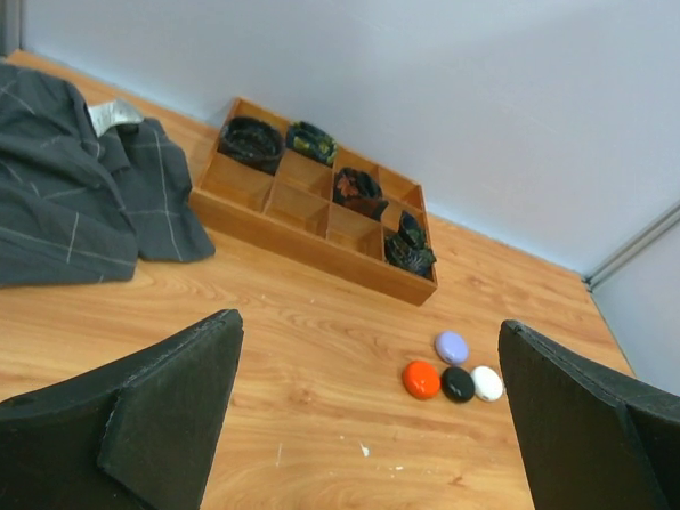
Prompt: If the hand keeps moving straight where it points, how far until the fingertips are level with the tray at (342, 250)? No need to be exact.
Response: approx. 0.31 m

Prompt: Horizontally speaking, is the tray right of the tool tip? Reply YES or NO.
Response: NO

